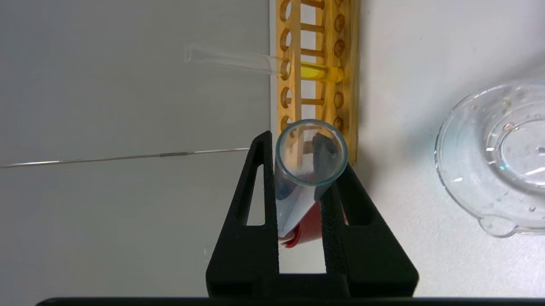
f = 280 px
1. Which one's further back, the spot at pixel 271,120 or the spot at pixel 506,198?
The spot at pixel 271,120.
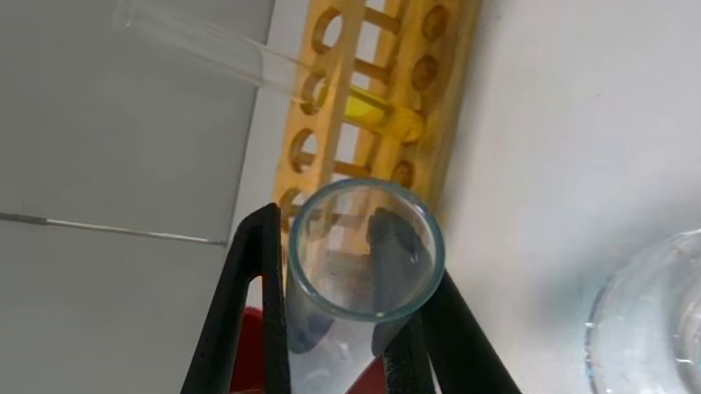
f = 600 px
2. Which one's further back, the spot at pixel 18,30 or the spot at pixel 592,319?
The spot at pixel 18,30.
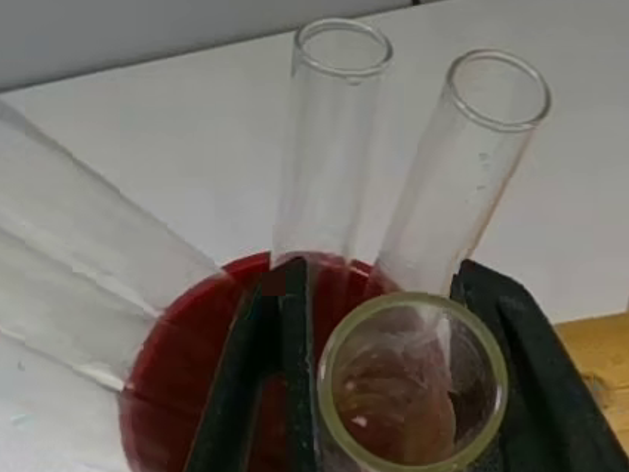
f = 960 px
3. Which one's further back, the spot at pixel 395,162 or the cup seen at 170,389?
The spot at pixel 395,162.
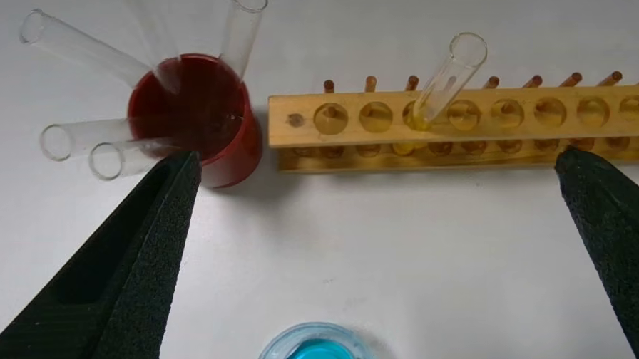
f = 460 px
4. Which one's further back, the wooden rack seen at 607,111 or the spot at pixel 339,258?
The spot at pixel 339,258.
